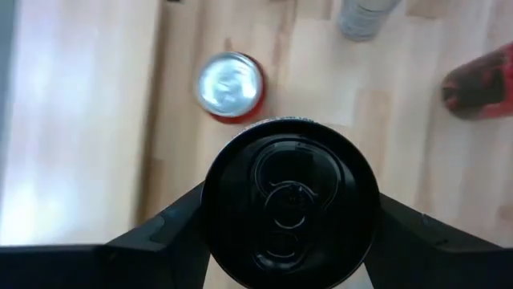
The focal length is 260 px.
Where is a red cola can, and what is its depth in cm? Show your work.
Location: (478, 83)
Endpoints: (477, 58), (477, 119)
Apparent span = 119 - 58 = 61 px
Actual span: about 6.1 cm
Distance from the camera = focal length * actual span / apparent span = 260 * 6.1 / 61 = 26.0 cm
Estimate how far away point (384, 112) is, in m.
0.32
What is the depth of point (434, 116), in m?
0.31
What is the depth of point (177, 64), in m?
0.35
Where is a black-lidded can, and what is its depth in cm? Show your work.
Location: (291, 193)
Endpoints: (201, 203), (378, 203)
Apparent span = 378 - 201 = 177 px
Actual span: about 5.7 cm
Distance from the camera = focal length * actual span / apparent span = 260 * 5.7 / 177 = 8.4 cm
